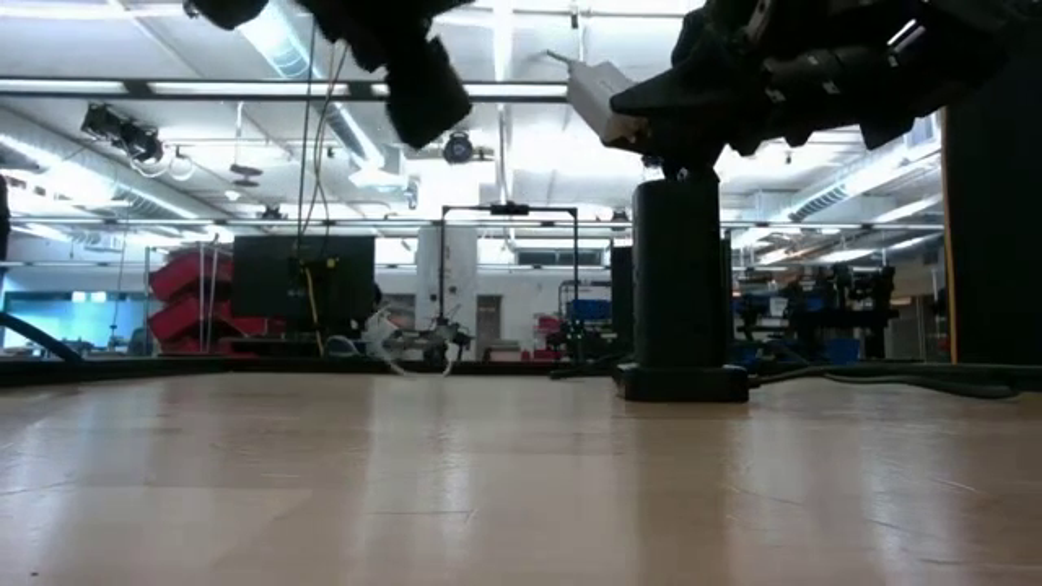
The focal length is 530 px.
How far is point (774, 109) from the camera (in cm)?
34.0
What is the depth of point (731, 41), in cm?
32.8
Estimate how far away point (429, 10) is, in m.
0.381
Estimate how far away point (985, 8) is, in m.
0.347
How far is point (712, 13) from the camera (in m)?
0.375
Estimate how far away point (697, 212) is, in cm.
42.2
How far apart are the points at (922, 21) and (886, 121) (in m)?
0.063
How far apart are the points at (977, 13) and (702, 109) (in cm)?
19.2
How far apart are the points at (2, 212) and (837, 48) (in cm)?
60.8
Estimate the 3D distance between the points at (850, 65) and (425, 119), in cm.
29.1
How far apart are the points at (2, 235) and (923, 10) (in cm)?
67.2
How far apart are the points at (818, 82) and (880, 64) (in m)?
0.051
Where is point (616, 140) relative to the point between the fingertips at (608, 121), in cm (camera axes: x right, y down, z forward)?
0.7, 1.1, 0.7
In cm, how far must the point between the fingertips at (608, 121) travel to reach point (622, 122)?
1.6
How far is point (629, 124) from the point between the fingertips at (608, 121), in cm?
2.0
